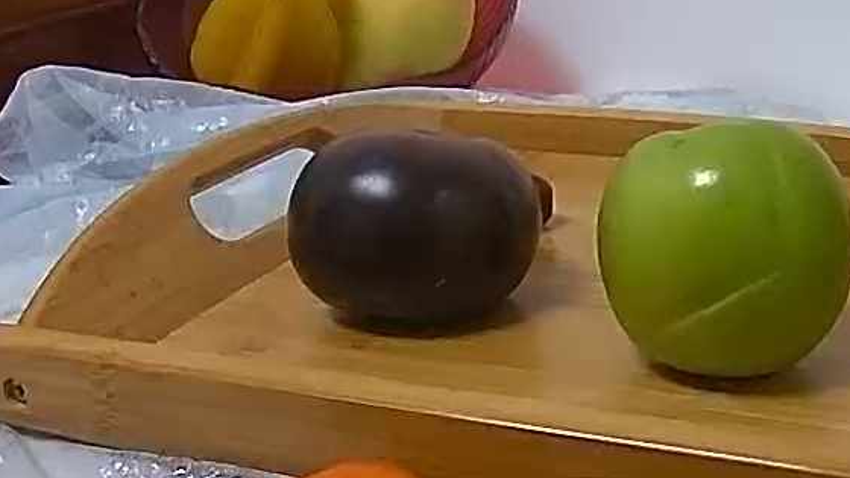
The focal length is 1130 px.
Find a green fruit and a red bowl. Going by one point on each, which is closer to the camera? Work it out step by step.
Green fruit: at (727, 234), depth ≈ 23.1 cm
Red bowl: at (170, 8), depth ≈ 61.0 cm
Comparison: 23.1 < 61.0
Answer: green fruit
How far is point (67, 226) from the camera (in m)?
0.425
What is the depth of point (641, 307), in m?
0.246
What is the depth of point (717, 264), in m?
0.232
